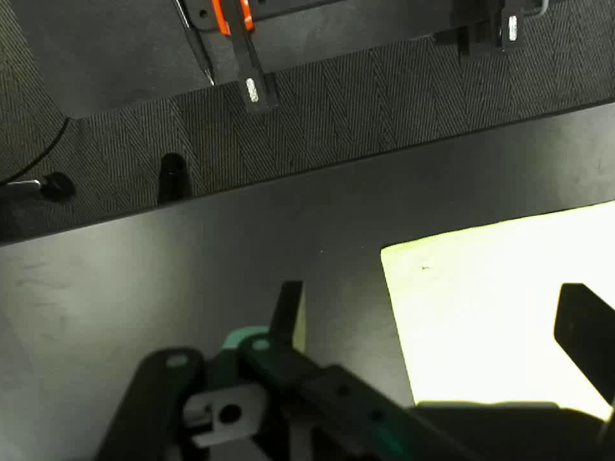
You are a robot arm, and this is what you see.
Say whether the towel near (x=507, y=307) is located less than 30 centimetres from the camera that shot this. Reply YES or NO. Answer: NO
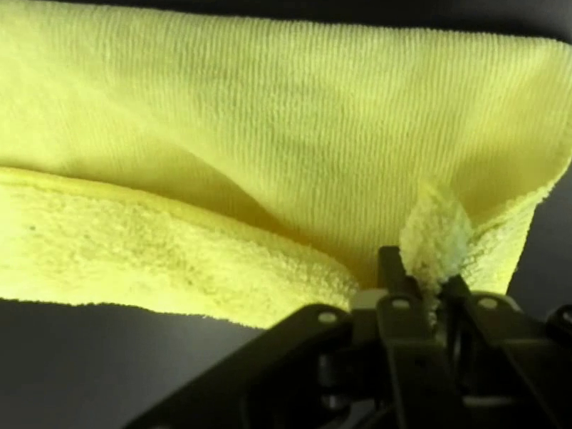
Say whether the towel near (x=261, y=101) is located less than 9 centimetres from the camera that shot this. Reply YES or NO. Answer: NO
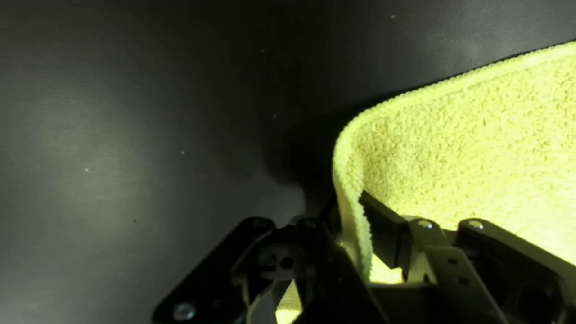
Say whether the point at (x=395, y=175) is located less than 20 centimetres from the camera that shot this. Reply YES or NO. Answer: YES
